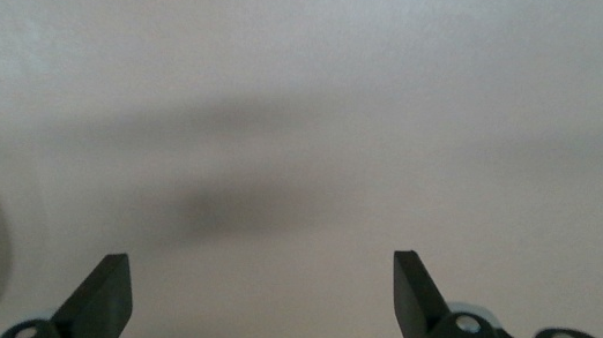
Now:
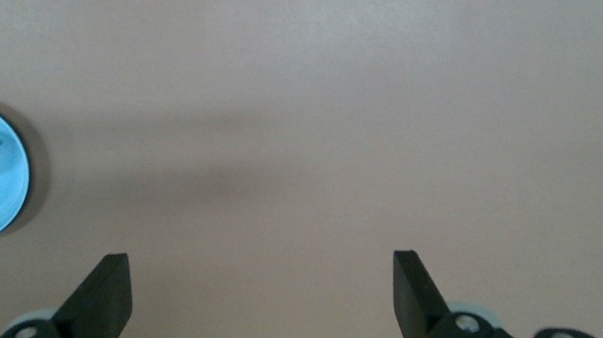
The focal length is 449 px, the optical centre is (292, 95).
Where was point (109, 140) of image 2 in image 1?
[84, 187]
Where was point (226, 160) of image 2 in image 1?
[272, 205]
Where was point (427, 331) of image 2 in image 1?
on the gripper
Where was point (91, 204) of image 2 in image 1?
[71, 288]
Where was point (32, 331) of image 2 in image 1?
on the gripper
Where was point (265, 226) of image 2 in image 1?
[344, 305]
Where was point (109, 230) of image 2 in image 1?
hidden
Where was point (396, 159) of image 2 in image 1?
[557, 180]
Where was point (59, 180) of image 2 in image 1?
[18, 255]
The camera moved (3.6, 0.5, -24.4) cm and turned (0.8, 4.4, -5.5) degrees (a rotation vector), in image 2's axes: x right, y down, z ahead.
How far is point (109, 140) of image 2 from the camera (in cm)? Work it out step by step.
Match in image 1: (84, 187)
Lens distortion: small
Without the rotation = (84, 187) rotated by (-0.8, -4.4, 5.5) degrees = (31, 174)
Shift in x = 31 - 109 = -78 px
Pixels from centre = 31 - 292 = -261 px
Depth = (focal length * move right - pixels from centre * move ahead) / shift = (449 * 3.6 - (-261) * (-24.4)) / (-78) = (1616.4 - 6368.4) / (-78) = -4752 / (-78) = 60.9 cm
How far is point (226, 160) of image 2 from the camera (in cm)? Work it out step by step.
Match in image 1: (272, 205)
Lens distortion: small
Without the rotation = (272, 205) rotated by (-0.8, -4.4, 5.5) degrees = (226, 208)
Shift in y = 208 - 160 = 48 px
Pixels from centre = 208 - 95 = 113 px
Depth = (focal length * move down - pixels from centre * move ahead) / shift = (449 * 0.5 - 113 * (-24.4)) / 48 = (224.5 - (-2757.2)) / 48 = 2981.7 / 48 = 62.1 cm
